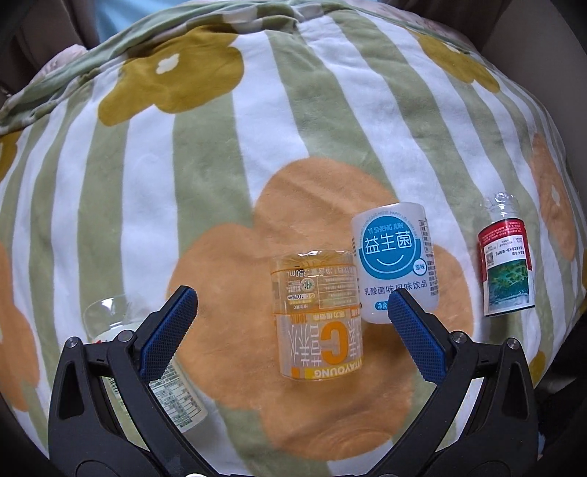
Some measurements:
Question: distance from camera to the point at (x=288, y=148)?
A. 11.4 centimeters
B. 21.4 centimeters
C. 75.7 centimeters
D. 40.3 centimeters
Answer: B

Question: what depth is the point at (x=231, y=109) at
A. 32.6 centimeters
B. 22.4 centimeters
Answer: B

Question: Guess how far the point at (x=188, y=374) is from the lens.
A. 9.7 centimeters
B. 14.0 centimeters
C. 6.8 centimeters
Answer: B

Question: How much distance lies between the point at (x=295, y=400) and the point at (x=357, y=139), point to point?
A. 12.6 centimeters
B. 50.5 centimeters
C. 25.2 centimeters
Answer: C

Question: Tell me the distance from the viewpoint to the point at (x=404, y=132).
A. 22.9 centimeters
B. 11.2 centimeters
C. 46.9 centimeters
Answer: A

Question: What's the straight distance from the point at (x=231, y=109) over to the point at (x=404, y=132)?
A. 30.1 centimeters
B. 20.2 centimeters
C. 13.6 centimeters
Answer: B

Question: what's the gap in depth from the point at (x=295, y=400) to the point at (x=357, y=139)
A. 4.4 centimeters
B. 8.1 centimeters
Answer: B

